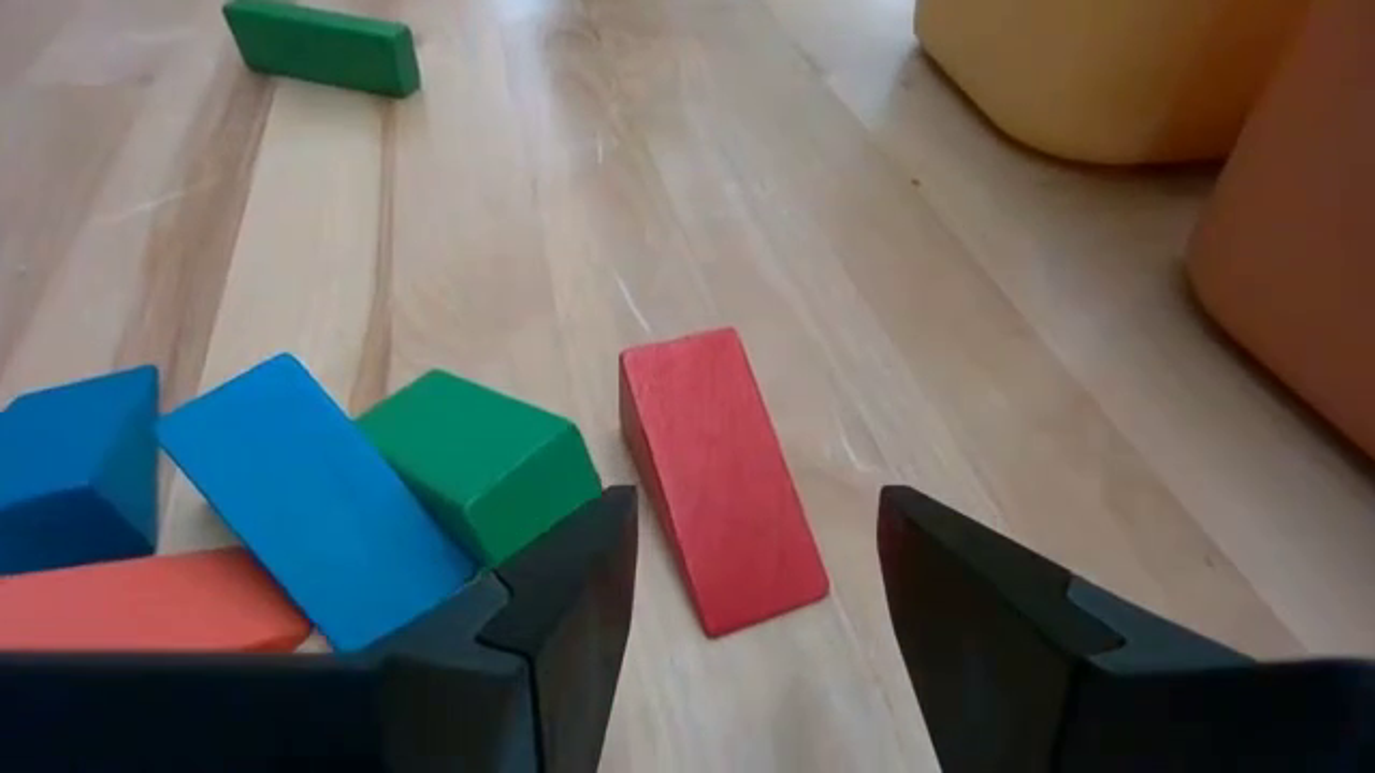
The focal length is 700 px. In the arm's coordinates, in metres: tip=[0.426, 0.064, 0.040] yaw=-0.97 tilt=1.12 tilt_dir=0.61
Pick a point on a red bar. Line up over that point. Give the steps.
Red bar: pixel (140, 602)
Spot straight below the gripper: (747, 634)
Error right in the image ≈ -0.107 m
Error up in the image ≈ -0.006 m (measured parallel to the ground, though from here the point appears above the landing spot)
Image right, in the arm's axes = (cos(yaw), sin(yaw)) = (cos(-0.97), sin(-0.97)) = (0.565, -0.825)
Image up, in the arm's axes = (-sin(yaw), cos(yaw)) = (0.825, 0.565)
Move = error right × image right + error up × image up = -0.107 × (0.565, -0.825) + (-0.006) × (0.825, 0.565) = (-0.065, 0.085) m
Goal = tip + move = (0.426, 0.064) + (-0.065, 0.085) = (0.361, 0.149) m
Distance to move = √((-0.065)² + 0.085²) = 0.107 m
Lined up to begin with (within 0.02 m)? 0.107 ≥ 0.02, so no
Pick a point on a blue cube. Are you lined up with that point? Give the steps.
Blue cube: pixel (78, 467)
Spot straight below the gripper: (747, 634)
Error right in the image ≈ -0.131 m
Error up in the image ≈ 0.019 m
Image right, in the arm's axes = (cos(yaw), sin(yaw)) = (cos(-0.97), sin(-0.97)) = (0.565, -0.825)
Image up, in the arm's axes = (-sin(yaw), cos(yaw)) = (0.825, 0.565)
Move = error right × image right + error up × image up = -0.131 × (0.565, -0.825) + 0.019 × (0.825, 0.565) = (-0.058, 0.119) m
Goal = tip + move = (0.426, 0.064) + (-0.058, 0.119) = (0.368, 0.183) m
Distance to move = √((-0.058)² + 0.119²) = 0.132 m
Lined up (within 0.02 m)? 0.132 ≥ 0.02, so no
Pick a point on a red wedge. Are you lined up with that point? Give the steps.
Red wedge: pixel (720, 477)
Spot straight below the gripper: (747, 634)
Error right in the image ≈ -0.005 m
Error up in the image ≈ 0.029 m
Image right, in the arm's axes = (cos(yaw), sin(yaw)) = (cos(-0.97), sin(-0.97)) = (0.565, -0.825)
Image up, in the arm's axes = (-sin(yaw), cos(yaw)) = (0.825, 0.565)
Move = error right × image right + error up × image up = -0.005 × (0.565, -0.825) + 0.029 × (0.825, 0.565) = (0.021, 0.021) m
Goal = tip + move = (0.426, 0.064) + (0.021, 0.021) = (0.447, 0.085) m
Distance to move = √(0.021² + 0.021²) = 0.030 m
Lined up (within 0.02 m)? 0.030 ≥ 0.02, so no
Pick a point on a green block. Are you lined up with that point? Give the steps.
Green block: pixel (484, 464)
Spot straight below the gripper: (747, 634)
Error right in the image ≈ -0.053 m
Error up in the image ≈ 0.025 m
Image right, in the arm's axes = (cos(yaw), sin(yaw)) = (cos(-0.97), sin(-0.97)) = (0.565, -0.825)
Image up, in the arm's axes = (-sin(yaw), cos(yaw)) = (0.825, 0.565)
Move = error right × image right + error up × image up = -0.053 × (0.565, -0.825) + 0.025 × (0.825, 0.565) = (-0.009, 0.058) m
Goal = tip + move = (0.426, 0.064) + (-0.009, 0.058) = (0.417, 0.122) m
Distance to move = √((-0.009)² + 0.058²) = 0.059 m
Lined up (within 0.02 m)? 0.059 ≥ 0.02, so no
